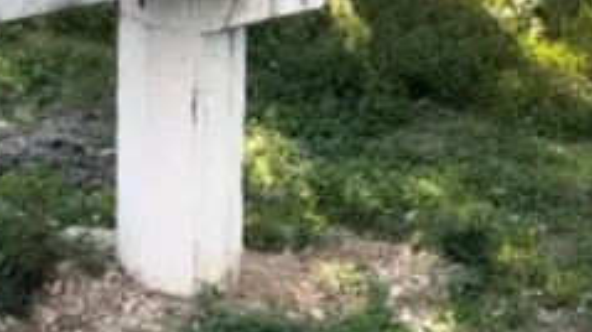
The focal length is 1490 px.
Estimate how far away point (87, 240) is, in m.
9.246
